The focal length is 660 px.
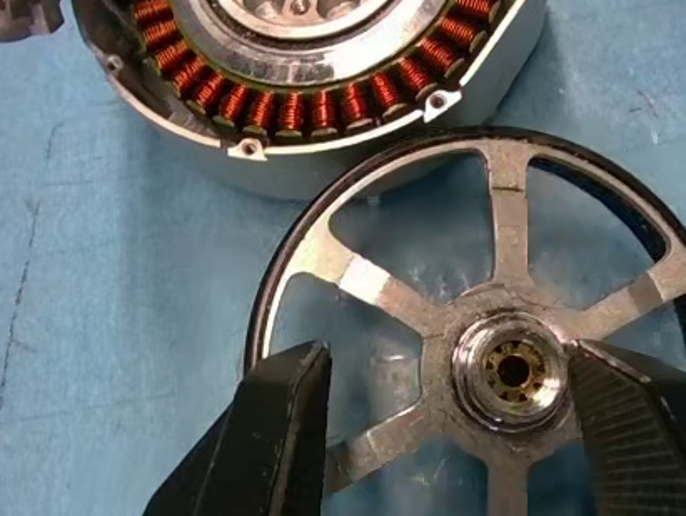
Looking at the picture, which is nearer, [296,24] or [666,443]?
[666,443]

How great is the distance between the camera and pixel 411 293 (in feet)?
0.39

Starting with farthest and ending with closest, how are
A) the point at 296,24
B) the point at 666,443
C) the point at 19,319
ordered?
the point at 19,319 > the point at 296,24 > the point at 666,443

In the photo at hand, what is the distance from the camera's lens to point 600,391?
3.49 inches

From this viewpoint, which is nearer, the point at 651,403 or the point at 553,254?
the point at 651,403

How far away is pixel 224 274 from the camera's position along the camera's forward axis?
14.9 centimetres

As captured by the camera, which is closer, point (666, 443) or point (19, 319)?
point (666, 443)

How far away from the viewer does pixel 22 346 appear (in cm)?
15.6

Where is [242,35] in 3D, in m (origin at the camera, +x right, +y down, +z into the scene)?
(-0.019, -0.041, 0.129)

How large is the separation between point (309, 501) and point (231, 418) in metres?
0.01

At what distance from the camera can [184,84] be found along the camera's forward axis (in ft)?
0.43

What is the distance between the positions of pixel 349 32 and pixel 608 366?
3.01 inches

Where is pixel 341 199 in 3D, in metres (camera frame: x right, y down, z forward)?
(0.000, -0.010, 0.121)

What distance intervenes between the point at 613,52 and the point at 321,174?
7.3cm

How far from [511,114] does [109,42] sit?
8.3cm

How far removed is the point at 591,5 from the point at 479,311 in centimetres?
8.5

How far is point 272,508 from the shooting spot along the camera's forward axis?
6.5cm

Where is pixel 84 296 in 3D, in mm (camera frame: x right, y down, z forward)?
(-59, 9, 156)

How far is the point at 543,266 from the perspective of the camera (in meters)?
0.14

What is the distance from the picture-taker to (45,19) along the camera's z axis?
0.390ft

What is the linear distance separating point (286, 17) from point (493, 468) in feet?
0.29

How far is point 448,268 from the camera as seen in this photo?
0.442 ft

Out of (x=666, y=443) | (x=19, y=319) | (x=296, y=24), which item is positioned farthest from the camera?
(x=19, y=319)
